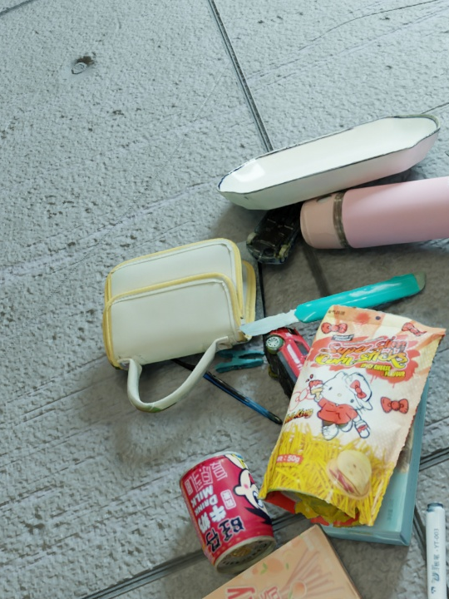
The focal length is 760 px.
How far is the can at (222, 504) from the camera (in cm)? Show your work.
Opposite edges: (205, 459), (250, 565)
Real size ≈ 10.7 cm
Apparent size = sqrt((250 - 205)^2 + (565 - 459)^2) = 115 px
Distance = focal length * real size / apparent size = 760 * 10.7 / 115 = 70.7 cm
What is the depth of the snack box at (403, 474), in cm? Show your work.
Opposite edges: (428, 386), (324, 531)
Real size ≈ 16.7 cm
Apparent size = sqrt((428 - 324)^2 + (531 - 386)^2) = 178 px
Distance = focal length * real size / apparent size = 760 * 16.7 / 178 = 71.3 cm
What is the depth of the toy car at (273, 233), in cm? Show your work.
Opposite edges: (298, 203), (266, 264)
Real size ≈ 7.9 cm
Apparent size = sqrt((298 - 266)^2 + (264 - 203)^2) = 69 px
Distance = focal length * real size / apparent size = 760 * 7.9 / 69 = 87.0 cm
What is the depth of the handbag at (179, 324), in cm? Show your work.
Opposite edges: (174, 247), (174, 404)
Real size ≈ 16.8 cm
Apparent size = 404 - 247 = 157 px
Distance = focal length * real size / apparent size = 760 * 16.8 / 157 = 81.3 cm
